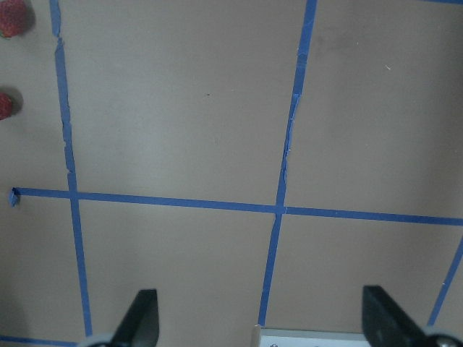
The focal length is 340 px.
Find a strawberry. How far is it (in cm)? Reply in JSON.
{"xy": [5, 101], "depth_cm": 33.7}
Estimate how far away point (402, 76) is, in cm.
34.2
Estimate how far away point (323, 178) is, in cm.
38.5
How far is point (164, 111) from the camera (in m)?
0.356
